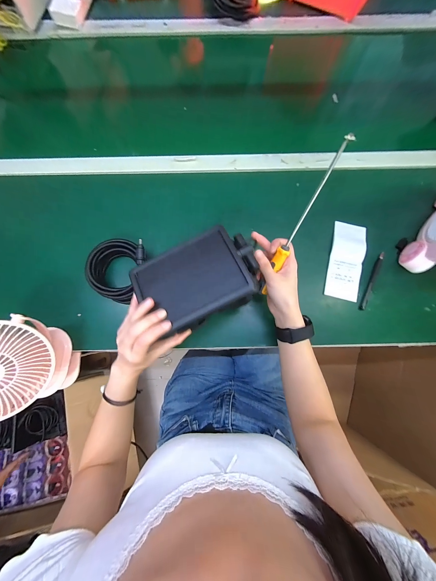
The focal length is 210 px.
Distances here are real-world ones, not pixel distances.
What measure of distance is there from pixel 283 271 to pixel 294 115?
0.88 meters

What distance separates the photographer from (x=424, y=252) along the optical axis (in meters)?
0.38

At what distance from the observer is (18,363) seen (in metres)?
0.32

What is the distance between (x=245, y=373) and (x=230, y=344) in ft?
0.43

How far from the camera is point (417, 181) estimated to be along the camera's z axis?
483mm

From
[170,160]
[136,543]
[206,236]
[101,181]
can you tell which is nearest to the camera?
[136,543]

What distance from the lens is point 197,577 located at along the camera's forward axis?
0.15 meters

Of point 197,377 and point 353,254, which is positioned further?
point 197,377

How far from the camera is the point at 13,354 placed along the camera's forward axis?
31.5 centimetres

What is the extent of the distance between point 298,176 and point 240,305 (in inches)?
12.85

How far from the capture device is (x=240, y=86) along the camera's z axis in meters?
0.85

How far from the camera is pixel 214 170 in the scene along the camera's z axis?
0.48m

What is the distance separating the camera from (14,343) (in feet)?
1.04

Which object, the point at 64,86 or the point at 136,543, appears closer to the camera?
the point at 136,543

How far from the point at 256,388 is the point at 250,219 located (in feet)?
1.38

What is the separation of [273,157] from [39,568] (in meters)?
0.69

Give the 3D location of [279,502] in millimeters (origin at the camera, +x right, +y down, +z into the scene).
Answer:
(61, 210, 206)

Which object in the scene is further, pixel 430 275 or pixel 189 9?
pixel 189 9

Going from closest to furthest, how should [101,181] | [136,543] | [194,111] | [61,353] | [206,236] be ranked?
1. [136,543]
2. [206,236]
3. [61,353]
4. [101,181]
5. [194,111]

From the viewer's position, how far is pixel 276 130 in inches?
36.16

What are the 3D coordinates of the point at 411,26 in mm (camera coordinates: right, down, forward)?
(514, -703, 552)

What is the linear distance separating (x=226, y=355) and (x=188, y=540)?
1.280ft

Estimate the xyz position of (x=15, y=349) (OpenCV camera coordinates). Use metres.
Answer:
(-0.309, 0.090, 0.317)
